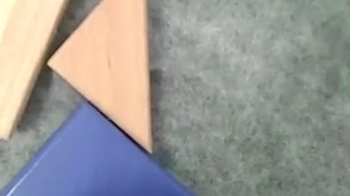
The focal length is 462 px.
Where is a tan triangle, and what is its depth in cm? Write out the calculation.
Position in the image: (112, 57)
Edge pixels: (51, 57), (147, 54)
Size in the image = √((147 − 51)² + (57 − 54)²) = 96 px
Actual size ≈ 2.3 cm
Distance = focal length × actual size ÷ size in the image = 462 × 2.3 ÷ 96 = 11.1 cm
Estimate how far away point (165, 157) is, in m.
0.127
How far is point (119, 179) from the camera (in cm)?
11.5
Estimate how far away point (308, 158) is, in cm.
13.1
